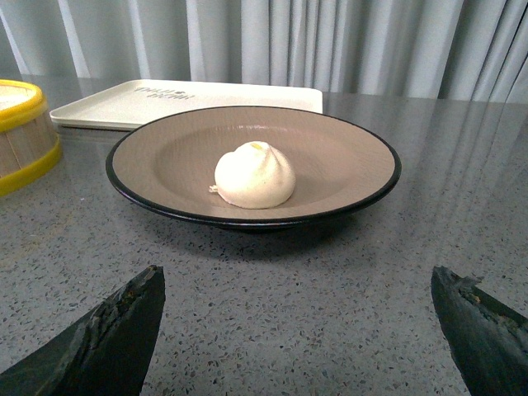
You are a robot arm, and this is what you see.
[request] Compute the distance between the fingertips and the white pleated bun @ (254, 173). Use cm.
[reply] 12.1
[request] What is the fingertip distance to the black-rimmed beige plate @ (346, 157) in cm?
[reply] 19.8
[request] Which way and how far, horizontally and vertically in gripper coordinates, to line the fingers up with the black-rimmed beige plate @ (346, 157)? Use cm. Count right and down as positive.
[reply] (6.1, 3.7)
